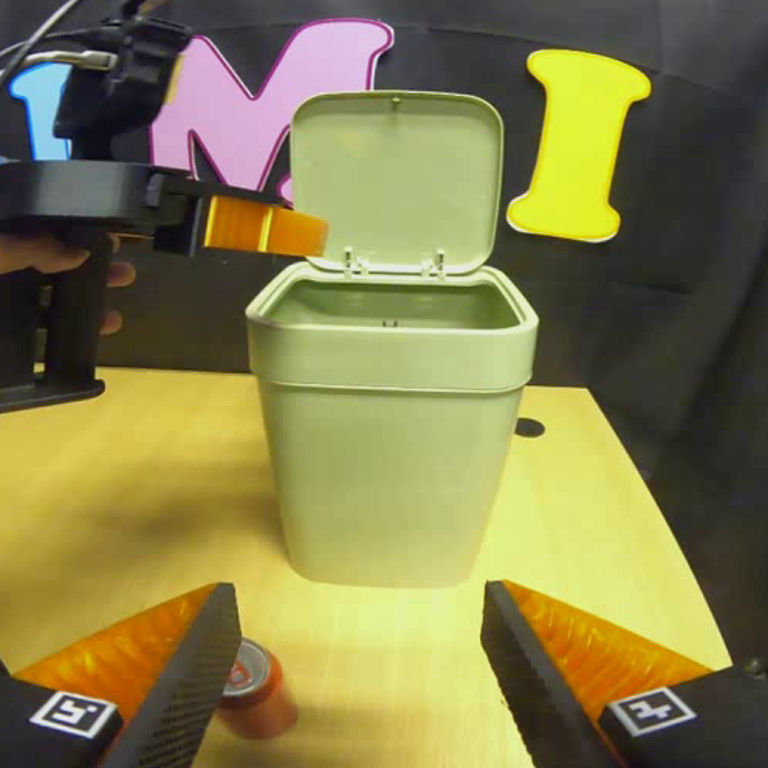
Is the tall sage-green plastic garbage bin at <395, 466> too wide to be grasped by fingers that can open only to 0.39m? Answer in JSON.
=> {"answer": false}
The tall sage-green plastic garbage bin at <395, 466> won't move. To reach it, does the lid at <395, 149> go up or down in the image? Answer in JSON.
=> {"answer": "down"}
To get to the lid, must the red cylindrical pop can move right or left in the picture? Answer in JSON.
=> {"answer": "right"}
